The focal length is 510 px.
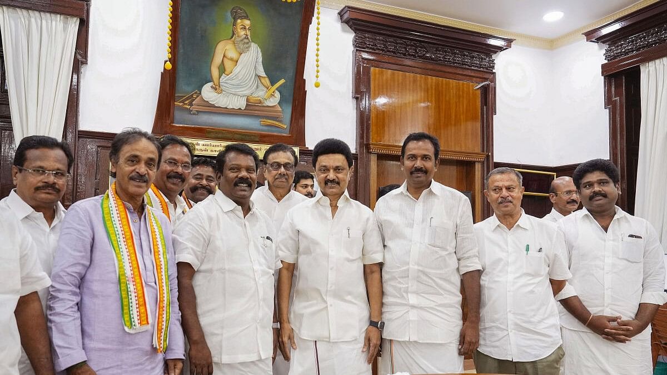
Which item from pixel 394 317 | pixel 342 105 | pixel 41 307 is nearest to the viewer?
pixel 41 307

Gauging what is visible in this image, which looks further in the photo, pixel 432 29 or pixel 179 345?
pixel 432 29

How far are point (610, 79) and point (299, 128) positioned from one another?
3869 millimetres

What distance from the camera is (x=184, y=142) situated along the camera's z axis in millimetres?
3037

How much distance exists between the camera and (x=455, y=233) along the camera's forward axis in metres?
2.63

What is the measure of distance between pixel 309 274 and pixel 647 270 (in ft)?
6.37

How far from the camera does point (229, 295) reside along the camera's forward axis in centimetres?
223

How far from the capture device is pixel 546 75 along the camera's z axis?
704 centimetres

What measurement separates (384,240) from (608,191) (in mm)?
1324

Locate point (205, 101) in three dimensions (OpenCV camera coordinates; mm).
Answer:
(-1308, -874, 5215)

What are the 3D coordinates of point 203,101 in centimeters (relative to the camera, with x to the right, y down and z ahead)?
(-133, -88, 521)

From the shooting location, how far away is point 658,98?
558cm

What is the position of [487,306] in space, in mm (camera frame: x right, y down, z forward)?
(808, 626, 2678)

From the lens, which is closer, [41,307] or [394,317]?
[41,307]

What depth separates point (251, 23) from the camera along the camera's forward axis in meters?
5.28

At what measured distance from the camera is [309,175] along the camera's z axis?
4.36 m

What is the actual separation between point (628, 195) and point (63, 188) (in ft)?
19.9

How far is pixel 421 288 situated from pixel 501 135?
15.4 ft

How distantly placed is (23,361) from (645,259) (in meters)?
3.09

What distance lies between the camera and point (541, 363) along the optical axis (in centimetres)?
256

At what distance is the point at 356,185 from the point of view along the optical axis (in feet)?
19.0

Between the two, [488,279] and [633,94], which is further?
[633,94]

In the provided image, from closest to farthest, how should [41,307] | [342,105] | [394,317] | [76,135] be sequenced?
1. [41,307]
2. [394,317]
3. [76,135]
4. [342,105]
